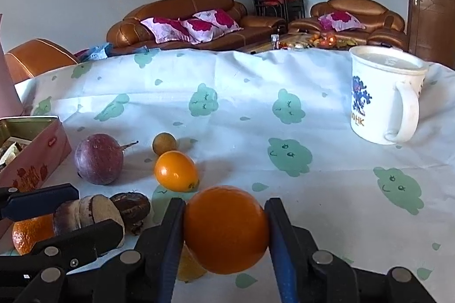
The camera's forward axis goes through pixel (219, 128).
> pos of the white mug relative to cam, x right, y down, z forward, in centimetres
16.6, -5.8, 23.2
